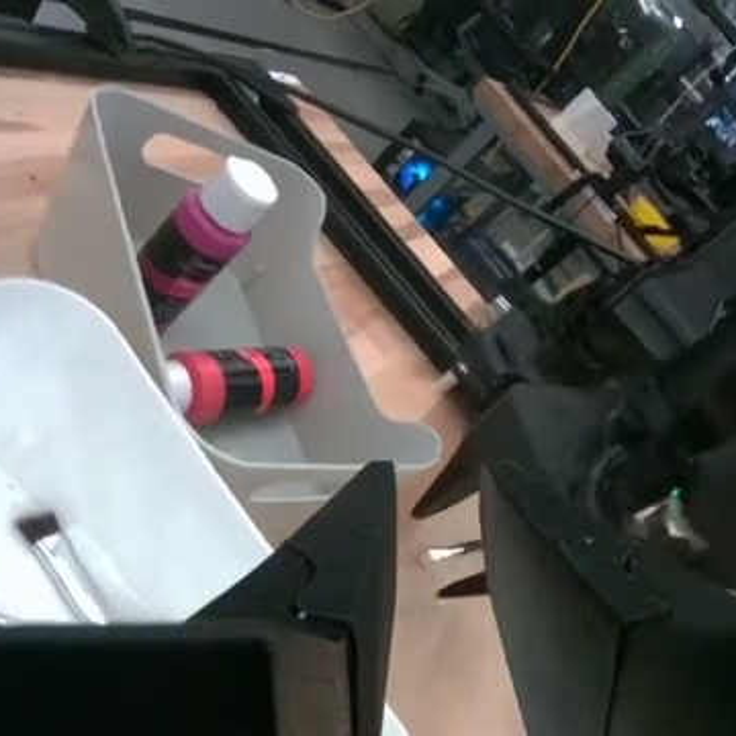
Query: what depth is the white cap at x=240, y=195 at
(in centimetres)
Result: About 27.9 centimetres.
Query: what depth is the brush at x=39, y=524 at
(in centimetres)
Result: About 23.2 centimetres.
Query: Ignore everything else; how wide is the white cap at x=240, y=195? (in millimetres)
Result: About 33 millimetres.
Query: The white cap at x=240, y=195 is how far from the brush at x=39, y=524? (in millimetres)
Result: About 150 millimetres.
